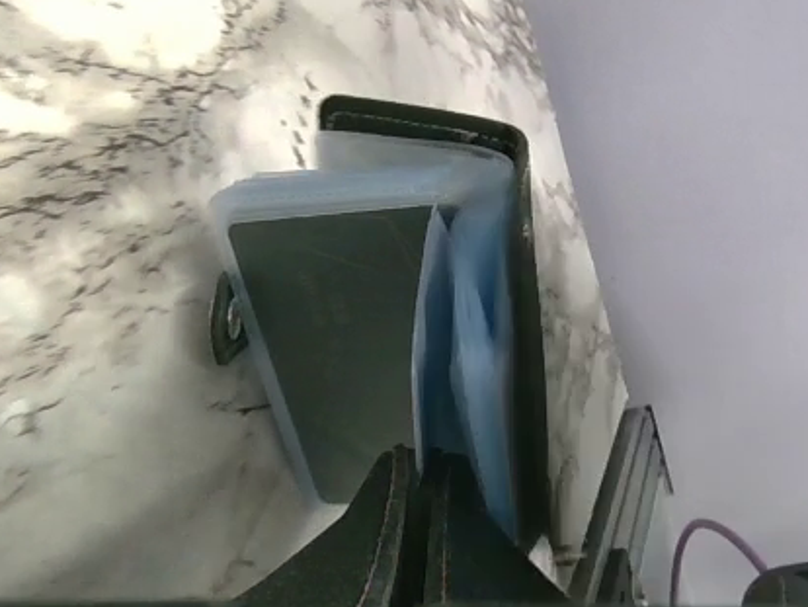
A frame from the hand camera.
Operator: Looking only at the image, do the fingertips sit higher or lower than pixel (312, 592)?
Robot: higher
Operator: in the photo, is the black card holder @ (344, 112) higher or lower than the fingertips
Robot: higher
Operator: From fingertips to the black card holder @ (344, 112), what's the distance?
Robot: approximately 9.9 centimetres
